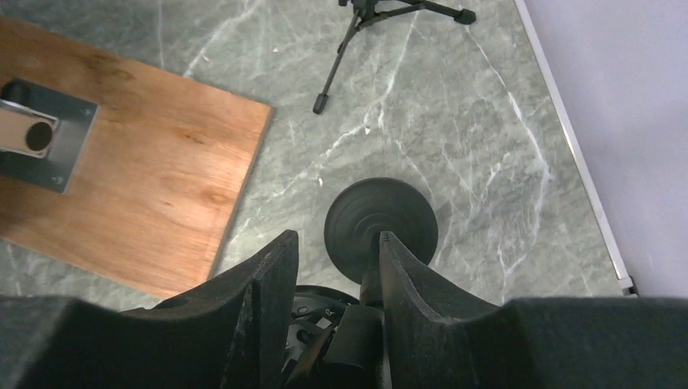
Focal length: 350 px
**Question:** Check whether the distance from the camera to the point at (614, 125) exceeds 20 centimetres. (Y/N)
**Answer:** Y

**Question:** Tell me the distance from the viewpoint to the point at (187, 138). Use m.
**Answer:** 0.363 metres.

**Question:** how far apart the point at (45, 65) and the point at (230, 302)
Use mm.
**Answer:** Approximately 455 millimetres.

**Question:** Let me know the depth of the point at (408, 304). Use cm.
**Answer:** It's roughly 7.5 centimetres from the lens.

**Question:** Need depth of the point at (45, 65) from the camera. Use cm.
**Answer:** 37.3 centimetres from the camera.

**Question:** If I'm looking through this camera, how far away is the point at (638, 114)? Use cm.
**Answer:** Close to 32.3 centimetres.

